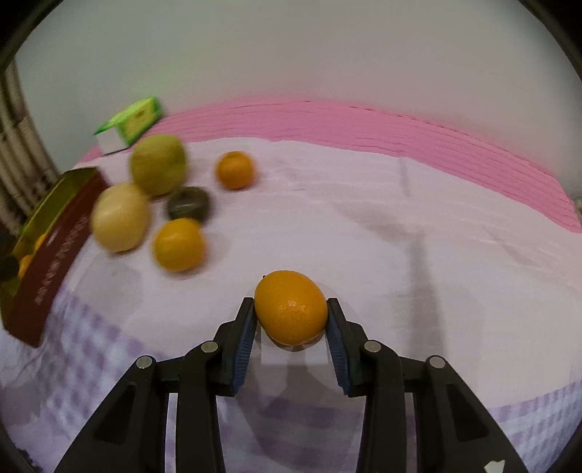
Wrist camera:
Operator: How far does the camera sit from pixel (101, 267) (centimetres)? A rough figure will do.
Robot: 16
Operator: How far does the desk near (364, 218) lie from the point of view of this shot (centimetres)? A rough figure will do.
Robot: 17
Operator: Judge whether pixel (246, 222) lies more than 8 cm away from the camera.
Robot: yes
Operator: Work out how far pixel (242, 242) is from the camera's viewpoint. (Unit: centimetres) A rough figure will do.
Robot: 17
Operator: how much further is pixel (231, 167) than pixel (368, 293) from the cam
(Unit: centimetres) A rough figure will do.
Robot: 5
